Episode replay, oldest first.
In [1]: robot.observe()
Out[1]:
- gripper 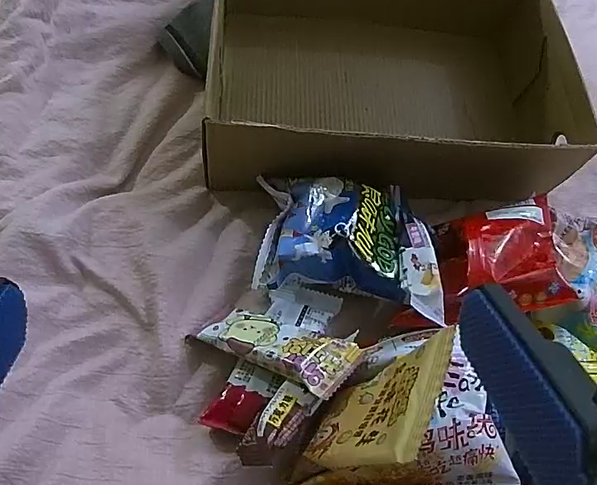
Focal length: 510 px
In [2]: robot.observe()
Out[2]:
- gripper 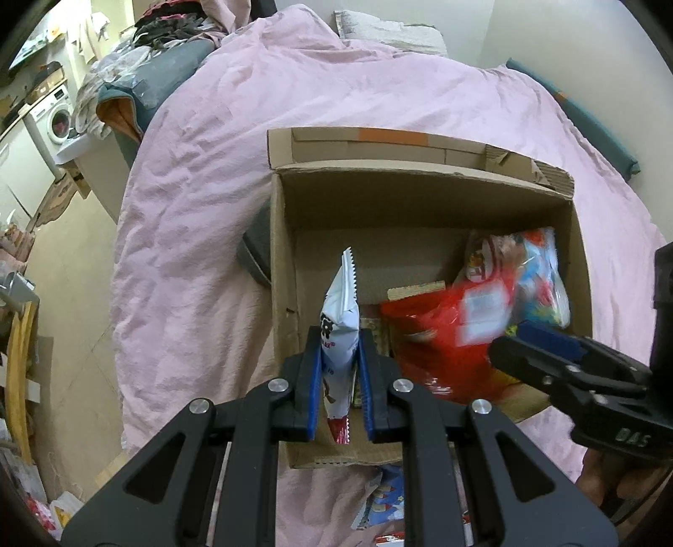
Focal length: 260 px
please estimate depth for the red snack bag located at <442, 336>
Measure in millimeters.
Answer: 162
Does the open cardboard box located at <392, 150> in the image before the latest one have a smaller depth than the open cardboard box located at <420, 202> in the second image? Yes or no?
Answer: no
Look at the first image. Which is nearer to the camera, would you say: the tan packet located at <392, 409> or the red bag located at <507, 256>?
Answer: tan packet
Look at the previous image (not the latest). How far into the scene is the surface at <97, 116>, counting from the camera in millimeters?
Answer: 374
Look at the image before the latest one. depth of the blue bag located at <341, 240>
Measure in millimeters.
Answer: 277
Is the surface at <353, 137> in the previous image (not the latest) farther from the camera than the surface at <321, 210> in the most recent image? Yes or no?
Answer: yes
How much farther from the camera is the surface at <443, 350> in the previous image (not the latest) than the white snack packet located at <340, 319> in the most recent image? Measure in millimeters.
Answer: 102
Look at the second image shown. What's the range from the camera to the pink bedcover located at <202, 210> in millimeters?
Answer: 281
